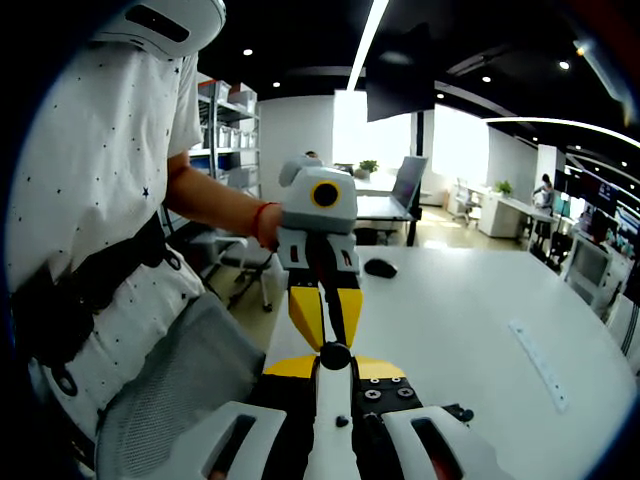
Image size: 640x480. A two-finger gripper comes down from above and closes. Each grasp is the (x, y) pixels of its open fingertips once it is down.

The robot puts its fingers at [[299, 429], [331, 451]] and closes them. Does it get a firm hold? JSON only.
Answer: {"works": false, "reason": "misses"}

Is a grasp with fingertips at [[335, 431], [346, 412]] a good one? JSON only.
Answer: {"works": true}

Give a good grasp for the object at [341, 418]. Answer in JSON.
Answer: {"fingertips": [[328, 419], [356, 424]]}

